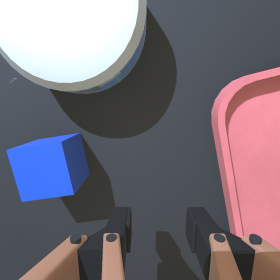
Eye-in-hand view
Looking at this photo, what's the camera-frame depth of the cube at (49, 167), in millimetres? 110 mm
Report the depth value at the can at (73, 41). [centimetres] 9.5 cm
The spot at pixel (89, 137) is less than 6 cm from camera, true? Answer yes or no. No
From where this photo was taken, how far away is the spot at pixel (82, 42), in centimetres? 9.5 cm
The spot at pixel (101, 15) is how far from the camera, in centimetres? 9.2 cm
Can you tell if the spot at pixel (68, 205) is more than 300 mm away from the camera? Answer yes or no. No
